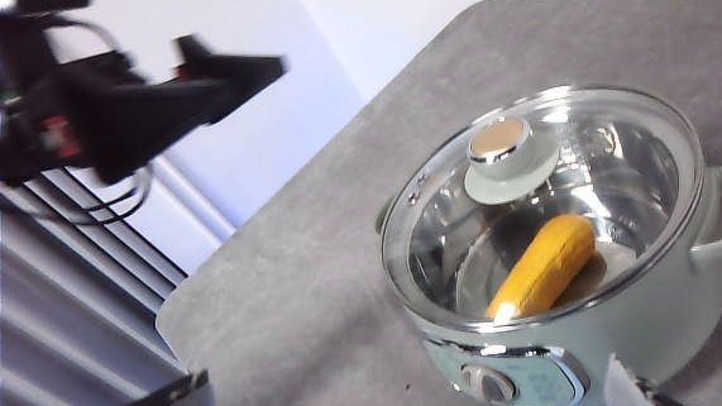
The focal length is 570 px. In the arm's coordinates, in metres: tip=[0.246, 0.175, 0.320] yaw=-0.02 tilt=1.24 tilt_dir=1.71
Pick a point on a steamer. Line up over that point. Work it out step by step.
Steamer: pixel (670, 316)
Where the gripper would land: below the image
Offset right in the image ≈ 0.089 m
Offset up in the image ≈ 0.174 m
Image right, in the arm's axes = (cos(yaw), sin(yaw)) = (cos(-0.02), sin(-0.02)) = (1.000, -0.020)
Image up, in the arm's axes = (-sin(yaw), cos(yaw)) = (0.020, 1.000)
Move = offset right · image right + offset up · image up = 0.089 · (1.000, -0.020) + 0.174 · (0.020, 1.000) = (0.092, 0.172) m
Goal = tip + move = (0.246, 0.175) + (0.092, 0.172) = (0.338, 0.347) m
Length of the move = √(0.092² + 0.172²) = 0.195 m
Lined up before the move (within 0.02 m)? 0.195 ≥ 0.02, so no
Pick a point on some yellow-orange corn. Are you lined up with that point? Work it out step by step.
Yellow-orange corn: pixel (544, 268)
Where the gripper would land: below the image
Offset right in the image ≈ 0.019 m
Offset up in the image ≈ 0.240 m
Image right, in the arm's axes = (cos(yaw), sin(yaw)) = (cos(-0.02), sin(-0.02)) = (1.000, -0.020)
Image up, in the arm's axes = (-sin(yaw), cos(yaw)) = (0.020, 1.000)
Move = offset right · image right + offset up · image up = 0.019 · (1.000, -0.020) + 0.240 · (0.020, 1.000) = (0.024, 0.240) m
Goal = tip + move = (0.246, 0.175) + (0.024, 0.240) = (0.270, 0.415) m
Length of the move = √(0.024² + 0.240²) = 0.241 m
Lined up (within 0.02 m)? 0.241 ≥ 0.02, so no
